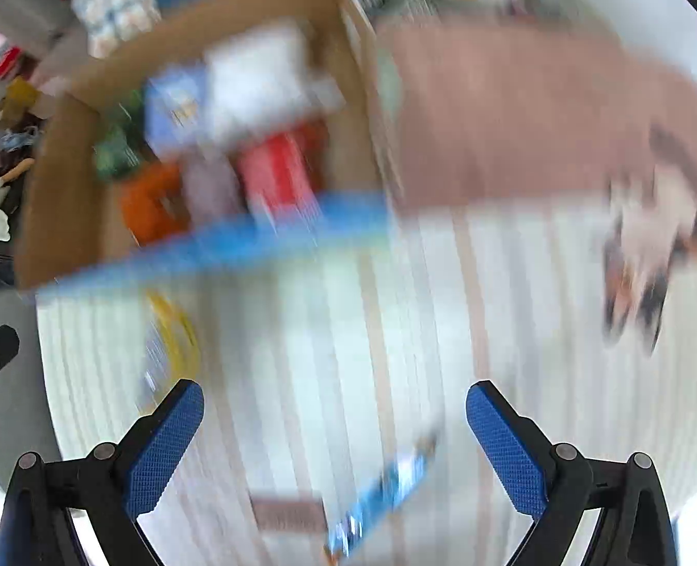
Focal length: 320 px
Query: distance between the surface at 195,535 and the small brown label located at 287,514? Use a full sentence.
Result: The small brown label located at 287,514 lies at a distance from the surface at 195,535 of about 12.9cm.
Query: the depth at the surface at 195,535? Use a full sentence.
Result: By my estimate, the surface at 195,535 is 23.2cm from the camera.
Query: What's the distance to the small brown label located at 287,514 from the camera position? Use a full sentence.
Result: The depth of the small brown label located at 287,514 is 22.5cm.
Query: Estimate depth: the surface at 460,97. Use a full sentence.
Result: The camera sees the surface at 460,97 at a depth of 23.8cm.
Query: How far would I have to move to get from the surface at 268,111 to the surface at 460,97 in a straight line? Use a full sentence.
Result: Going straight from the surface at 268,111 to the surface at 460,97 covers 16.7cm.
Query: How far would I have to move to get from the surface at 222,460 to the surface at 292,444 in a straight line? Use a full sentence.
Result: Measured in 3D, the distance from the surface at 222,460 to the surface at 292,444 is 7.4cm.
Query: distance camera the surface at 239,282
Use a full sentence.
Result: The distance from the camera to the surface at 239,282 is 24.8cm.
